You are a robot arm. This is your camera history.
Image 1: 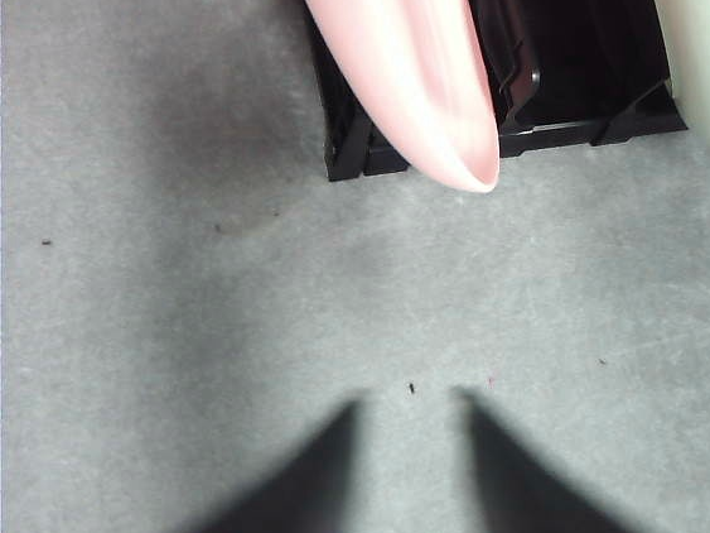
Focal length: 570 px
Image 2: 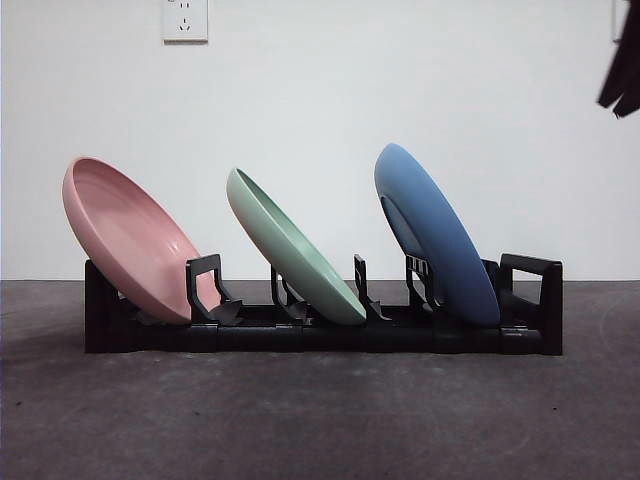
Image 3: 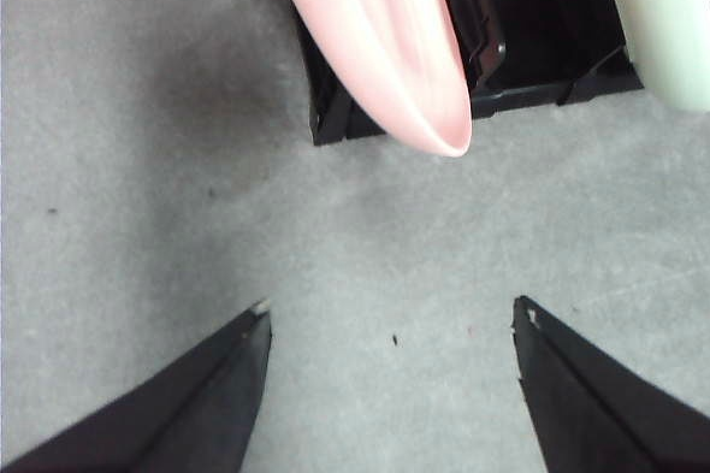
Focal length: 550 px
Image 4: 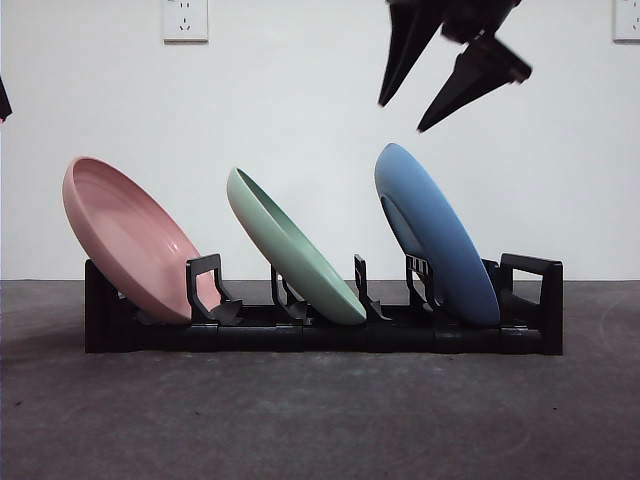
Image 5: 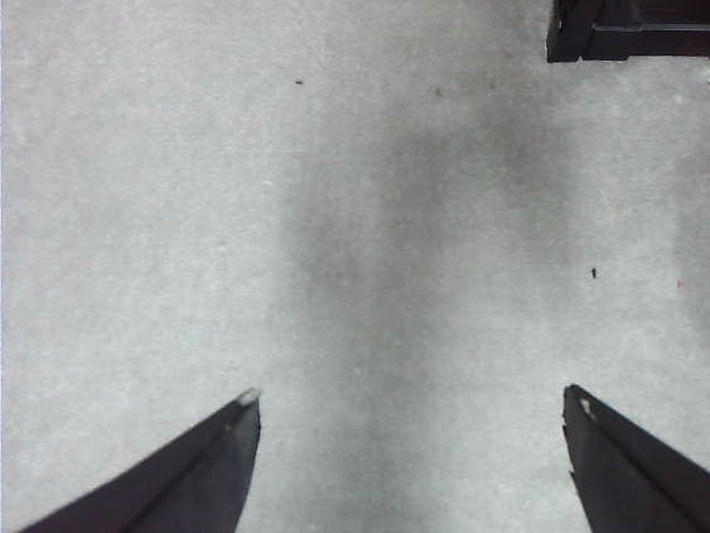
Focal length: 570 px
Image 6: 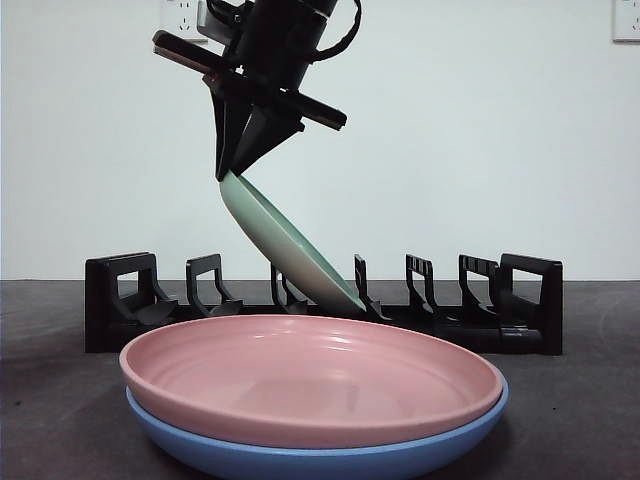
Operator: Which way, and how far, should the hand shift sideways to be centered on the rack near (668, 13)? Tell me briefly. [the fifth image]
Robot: 13.6 centimetres right, approximately.
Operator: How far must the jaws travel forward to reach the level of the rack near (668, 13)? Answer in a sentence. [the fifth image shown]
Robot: It's 23.3 centimetres.
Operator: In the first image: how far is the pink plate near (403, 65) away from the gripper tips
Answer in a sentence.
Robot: The pink plate near (403, 65) is 9.5 centimetres away.
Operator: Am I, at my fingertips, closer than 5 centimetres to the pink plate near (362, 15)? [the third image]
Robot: No
